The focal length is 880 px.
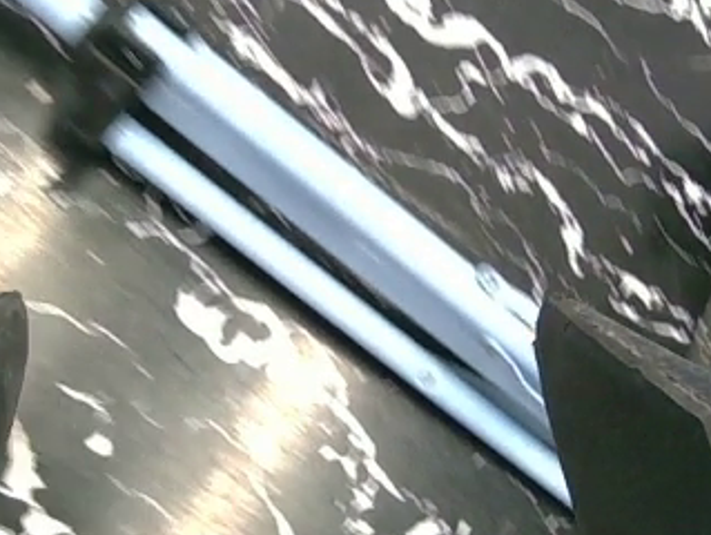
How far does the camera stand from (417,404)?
346 mm

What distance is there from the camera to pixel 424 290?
30.0 centimetres

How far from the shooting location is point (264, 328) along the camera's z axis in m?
0.32

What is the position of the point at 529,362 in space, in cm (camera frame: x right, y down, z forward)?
(5.9, 3.2, 30.6)

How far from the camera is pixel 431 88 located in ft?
1.25

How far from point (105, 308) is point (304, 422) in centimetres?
8.3

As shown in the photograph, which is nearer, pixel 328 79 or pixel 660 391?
pixel 660 391

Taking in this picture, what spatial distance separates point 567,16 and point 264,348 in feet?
0.74

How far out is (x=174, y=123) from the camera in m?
0.29

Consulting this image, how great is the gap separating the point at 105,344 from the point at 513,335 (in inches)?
5.51

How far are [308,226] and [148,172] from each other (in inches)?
2.35

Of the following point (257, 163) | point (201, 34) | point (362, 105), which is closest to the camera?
point (257, 163)

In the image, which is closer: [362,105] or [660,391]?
[660,391]

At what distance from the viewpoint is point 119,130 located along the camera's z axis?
0.952 feet

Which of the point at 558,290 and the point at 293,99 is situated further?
the point at 558,290

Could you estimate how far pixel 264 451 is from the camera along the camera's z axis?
1.033 feet

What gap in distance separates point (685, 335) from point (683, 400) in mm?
332

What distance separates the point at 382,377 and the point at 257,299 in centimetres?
5.8

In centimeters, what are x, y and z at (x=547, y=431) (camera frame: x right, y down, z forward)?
(7.3, 6.3, 34.8)

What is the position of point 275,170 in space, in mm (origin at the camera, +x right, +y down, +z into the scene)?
(-27, -32, 287)

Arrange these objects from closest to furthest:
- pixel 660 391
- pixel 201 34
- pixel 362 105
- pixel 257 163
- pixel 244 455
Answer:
1. pixel 660 391
2. pixel 257 163
3. pixel 244 455
4. pixel 201 34
5. pixel 362 105

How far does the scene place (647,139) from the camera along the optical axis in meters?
0.43

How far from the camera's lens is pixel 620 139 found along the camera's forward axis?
0.42 m
